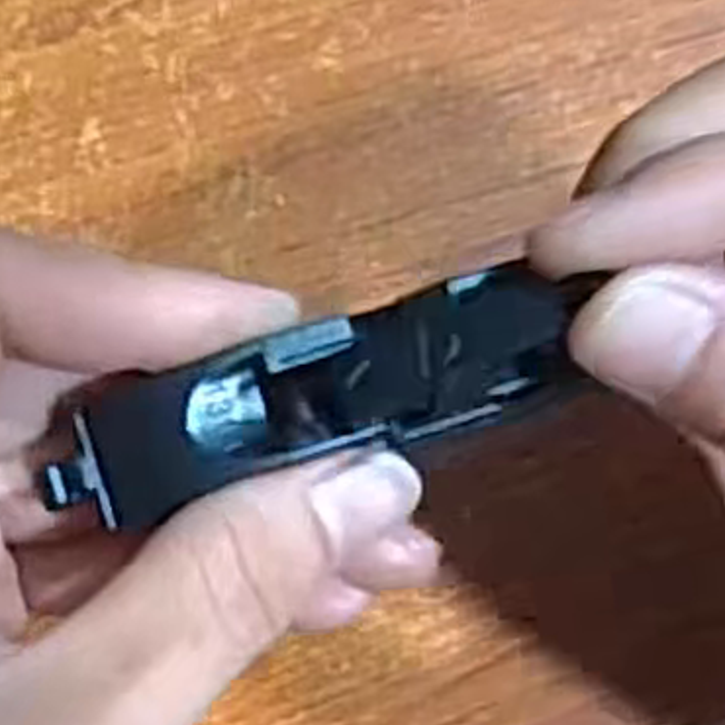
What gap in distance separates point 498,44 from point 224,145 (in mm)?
56

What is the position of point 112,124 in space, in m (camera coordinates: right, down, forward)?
(-0.047, -0.044, 0.272)

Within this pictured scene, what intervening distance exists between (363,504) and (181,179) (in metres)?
0.111

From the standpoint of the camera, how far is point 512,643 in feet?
0.817

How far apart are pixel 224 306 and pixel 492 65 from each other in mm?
124

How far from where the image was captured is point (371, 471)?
0.177 metres

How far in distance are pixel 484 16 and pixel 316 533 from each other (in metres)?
0.140

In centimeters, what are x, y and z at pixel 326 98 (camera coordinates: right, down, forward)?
(-0.7, -5.0, 27.5)

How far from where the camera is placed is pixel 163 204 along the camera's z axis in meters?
0.268

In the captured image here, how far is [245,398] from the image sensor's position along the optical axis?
0.173 meters

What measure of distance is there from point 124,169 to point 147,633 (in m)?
0.129

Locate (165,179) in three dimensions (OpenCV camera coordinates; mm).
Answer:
(-36, -34, 269)

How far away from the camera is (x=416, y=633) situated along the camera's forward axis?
249 mm

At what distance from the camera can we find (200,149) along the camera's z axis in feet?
0.889

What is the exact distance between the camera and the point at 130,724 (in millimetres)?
154

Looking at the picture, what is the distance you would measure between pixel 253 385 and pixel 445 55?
0.124 m

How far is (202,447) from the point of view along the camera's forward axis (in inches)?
6.75

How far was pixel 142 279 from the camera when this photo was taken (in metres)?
0.166
